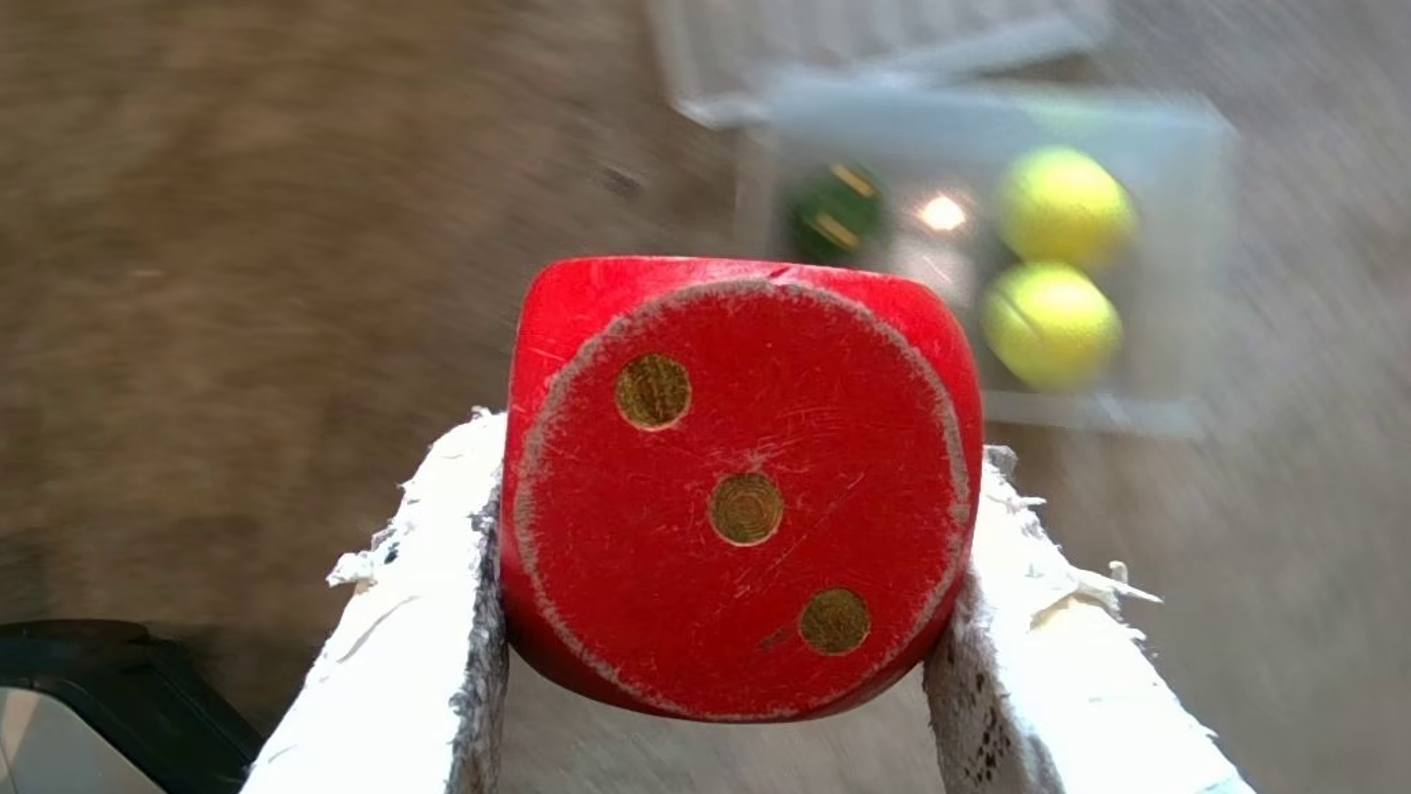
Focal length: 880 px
Query: how wide would u say the tennis ball at (1051, 325) is
Round it. Tell me briefly.
Result: Just about 8 cm.
Query: What depth does the camera see the tennis ball at (1051, 325) at? Round it. Answer in a sentence.
Result: It's 51 cm away.
